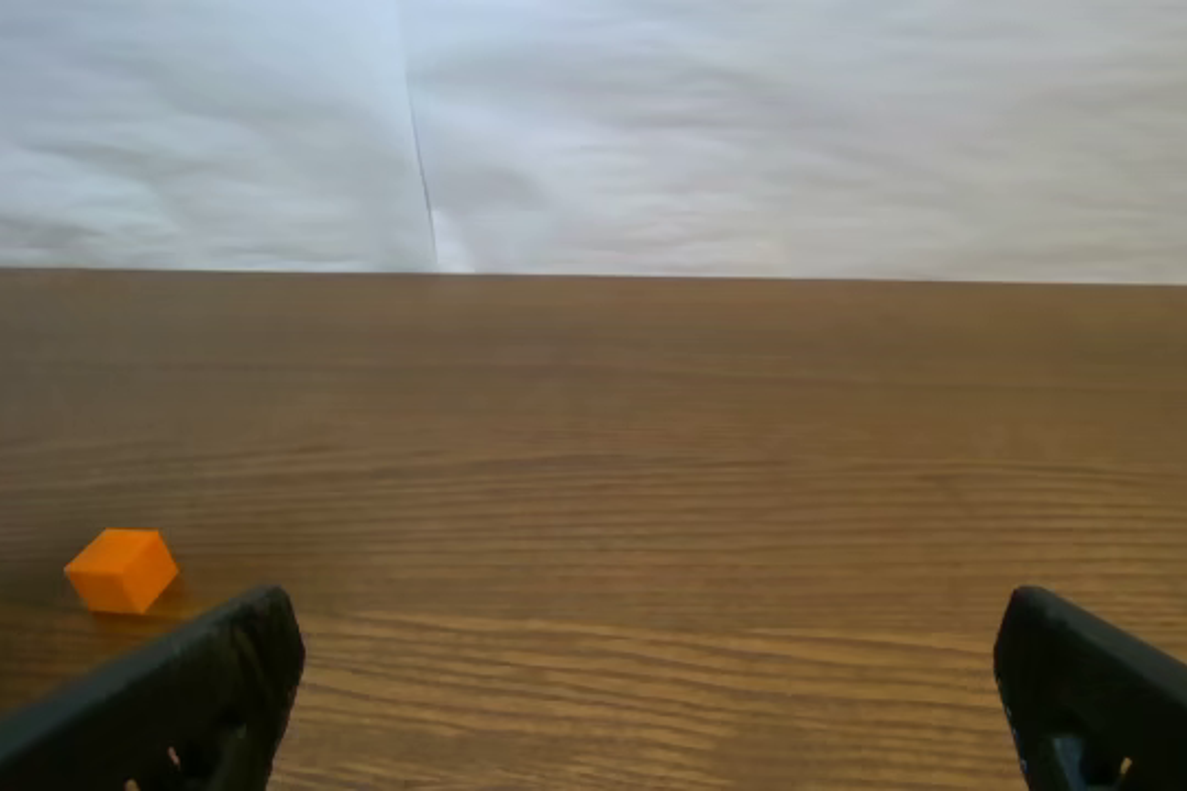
Question: How far should the jaws open to grab the orange cube near (x=121, y=570)? Tell me briefly.
Answer: About 4.4 cm across.

Question: Estimate the camera's range to the orange cube near (x=121, y=570). Tell me briefly.
Answer: 31.2 cm from the camera.

